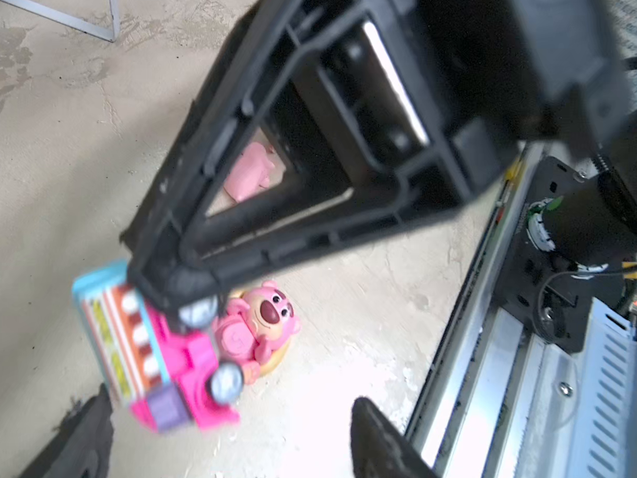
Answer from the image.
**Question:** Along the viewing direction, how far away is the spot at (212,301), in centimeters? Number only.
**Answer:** 8.5

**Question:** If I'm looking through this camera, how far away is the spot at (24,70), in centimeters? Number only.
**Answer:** 24.4

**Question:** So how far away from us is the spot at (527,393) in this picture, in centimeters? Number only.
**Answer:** 31.3

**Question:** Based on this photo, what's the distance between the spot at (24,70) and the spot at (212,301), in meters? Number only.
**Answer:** 0.312

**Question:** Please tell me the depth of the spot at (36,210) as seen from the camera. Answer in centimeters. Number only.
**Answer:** 20.8

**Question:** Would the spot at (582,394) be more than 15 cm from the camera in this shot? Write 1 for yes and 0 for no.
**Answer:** 1

